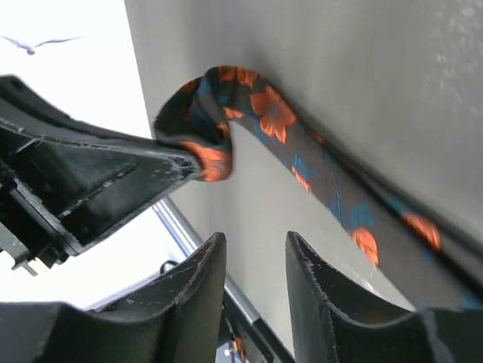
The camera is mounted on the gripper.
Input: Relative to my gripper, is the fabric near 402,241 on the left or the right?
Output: Right.
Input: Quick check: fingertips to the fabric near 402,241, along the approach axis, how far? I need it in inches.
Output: 0.2 in.
